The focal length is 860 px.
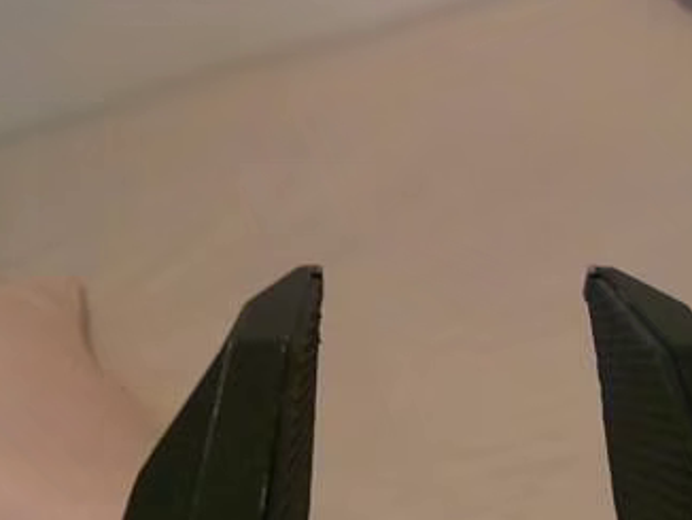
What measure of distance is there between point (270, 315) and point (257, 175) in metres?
0.723

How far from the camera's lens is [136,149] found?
35.74 inches

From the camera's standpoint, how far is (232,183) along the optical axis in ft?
2.658

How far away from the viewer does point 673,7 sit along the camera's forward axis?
810 millimetres

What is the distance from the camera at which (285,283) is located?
0.106 m

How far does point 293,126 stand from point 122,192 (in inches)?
7.17

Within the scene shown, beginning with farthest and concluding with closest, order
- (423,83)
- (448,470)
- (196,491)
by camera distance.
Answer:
(423,83)
(448,470)
(196,491)

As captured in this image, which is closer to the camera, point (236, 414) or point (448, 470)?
point (236, 414)

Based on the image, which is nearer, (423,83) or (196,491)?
(196,491)

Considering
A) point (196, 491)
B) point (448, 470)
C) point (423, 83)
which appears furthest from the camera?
point (423, 83)

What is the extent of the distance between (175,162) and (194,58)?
162 mm

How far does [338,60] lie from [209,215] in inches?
9.90

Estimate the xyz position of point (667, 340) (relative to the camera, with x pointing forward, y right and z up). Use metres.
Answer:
(0.088, 0.033, -0.008)

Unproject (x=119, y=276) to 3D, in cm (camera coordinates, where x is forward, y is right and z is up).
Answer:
(76.2, -19.8, -1.4)

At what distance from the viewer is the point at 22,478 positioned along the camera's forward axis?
454mm

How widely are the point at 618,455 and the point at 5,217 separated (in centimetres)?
87.5

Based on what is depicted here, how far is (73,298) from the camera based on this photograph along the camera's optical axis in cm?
72.5

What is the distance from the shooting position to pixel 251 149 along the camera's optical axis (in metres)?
0.841

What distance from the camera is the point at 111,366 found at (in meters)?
0.677

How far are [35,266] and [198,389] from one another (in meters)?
0.772

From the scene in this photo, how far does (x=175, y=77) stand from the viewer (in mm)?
978

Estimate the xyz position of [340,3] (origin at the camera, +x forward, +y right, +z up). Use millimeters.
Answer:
(931, -6, 284)

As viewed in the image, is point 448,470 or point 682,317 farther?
point 448,470
